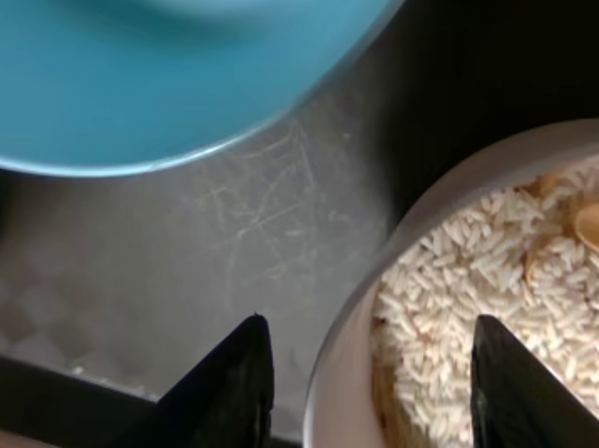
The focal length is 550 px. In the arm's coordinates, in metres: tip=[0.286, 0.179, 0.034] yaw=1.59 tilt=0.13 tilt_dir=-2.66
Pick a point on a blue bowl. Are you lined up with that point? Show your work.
Blue bowl: pixel (7, 59)
Going straight down, the gripper lands at: (375, 252)
Gap right in the picture ~ -0.066 m
Gap up in the picture ~ 0.049 m
Picture right, in the arm's axes = (cos(yaw), sin(yaw)) = (cos(1.59), sin(1.59)) = (-0.019, 1.000)
Picture up, in the arm's axes = (-sin(yaw), cos(yaw)) = (-1.000, -0.019)
Move = gap right * picture right + gap up * picture up = -0.066 * (-0.019, 1.000) + 0.049 * (-1.000, -0.019) = (-0.048, -0.067) m
New position = tip + move = (0.286, 0.179) + (-0.048, -0.067) = (0.238, 0.112) m
Distance to move = sqrt((-0.048)**2 + (-0.067)**2) = 0.082 m
Lined up (within 0.02 m)? 0.082 >= 0.02, so no
